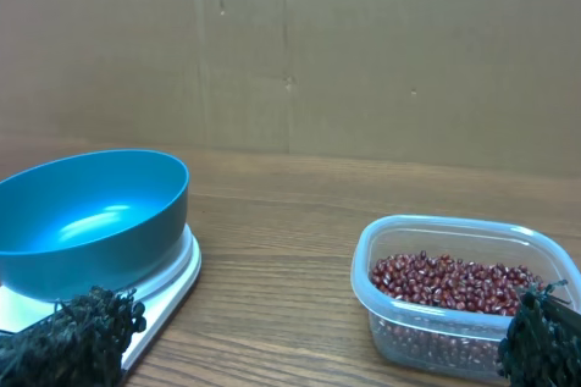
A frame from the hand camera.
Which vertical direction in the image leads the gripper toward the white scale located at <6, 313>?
down
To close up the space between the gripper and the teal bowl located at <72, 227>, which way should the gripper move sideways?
left
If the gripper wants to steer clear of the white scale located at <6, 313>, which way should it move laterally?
right
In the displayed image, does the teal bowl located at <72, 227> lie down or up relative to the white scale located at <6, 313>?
up
